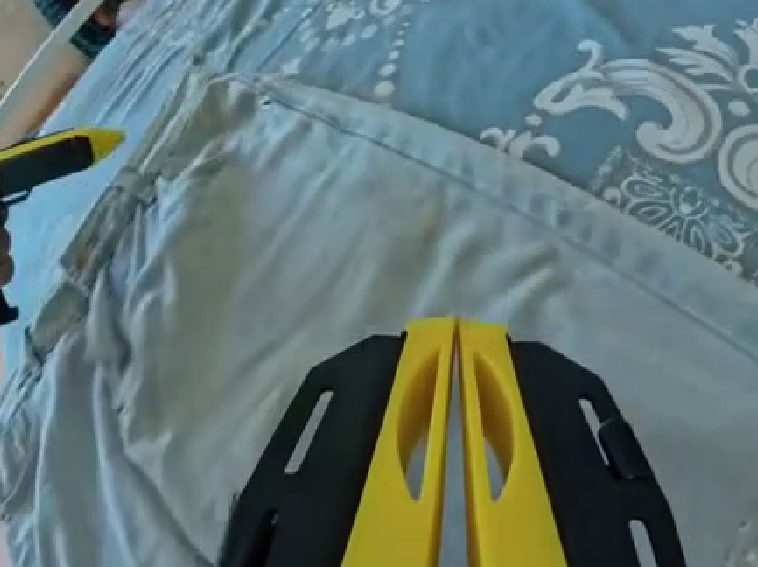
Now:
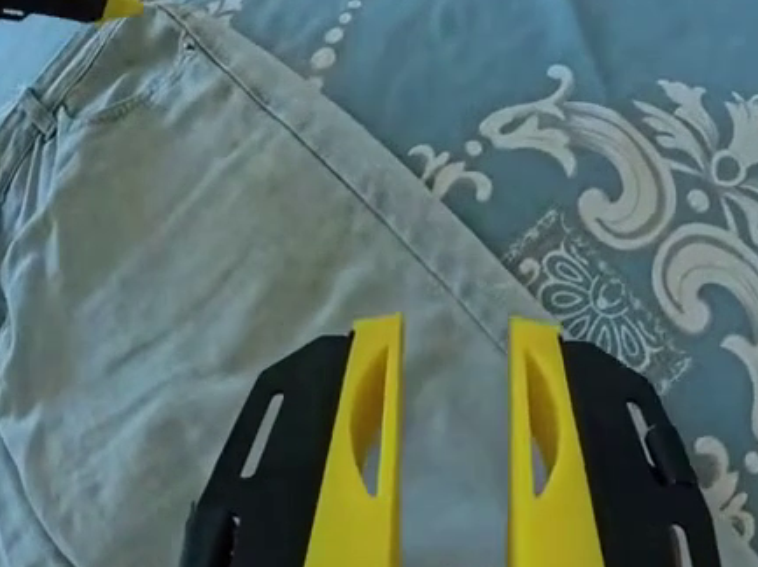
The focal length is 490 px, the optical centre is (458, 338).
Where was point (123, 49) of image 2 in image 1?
[204, 123]
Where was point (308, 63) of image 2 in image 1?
[373, 94]
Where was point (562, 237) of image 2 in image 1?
[632, 165]
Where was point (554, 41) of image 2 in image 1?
[575, 24]
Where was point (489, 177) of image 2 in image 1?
[554, 138]
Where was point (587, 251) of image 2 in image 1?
[657, 170]
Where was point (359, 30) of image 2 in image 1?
[408, 60]
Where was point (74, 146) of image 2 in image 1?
[177, 199]
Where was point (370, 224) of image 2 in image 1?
[462, 194]
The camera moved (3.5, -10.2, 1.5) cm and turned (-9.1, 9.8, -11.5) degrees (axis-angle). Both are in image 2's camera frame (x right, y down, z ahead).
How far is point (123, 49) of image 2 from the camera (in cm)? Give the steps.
Same point in image 1: (204, 123)
Lens distortion: too large to triangulate
Depth ~ 39.6 cm
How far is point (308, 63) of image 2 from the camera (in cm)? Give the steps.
Same point in image 1: (373, 94)
Lens distortion: too large to triangulate
Depth ~ 41.5 cm
